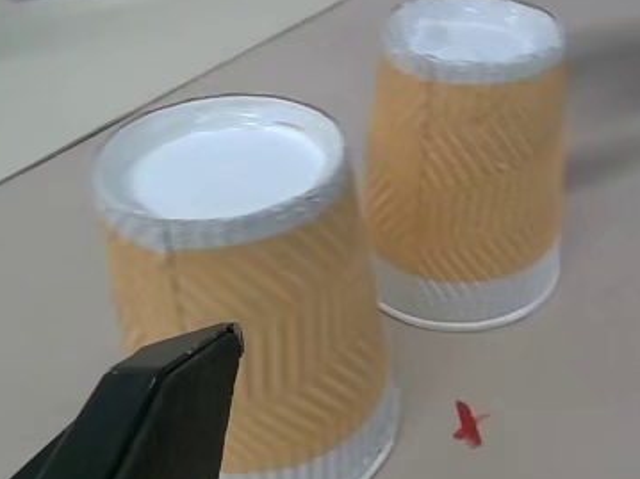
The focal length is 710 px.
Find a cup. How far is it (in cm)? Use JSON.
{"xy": [227, 203], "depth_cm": 14.5}
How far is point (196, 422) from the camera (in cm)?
8.5
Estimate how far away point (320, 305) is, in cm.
16.4
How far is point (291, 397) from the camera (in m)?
0.171
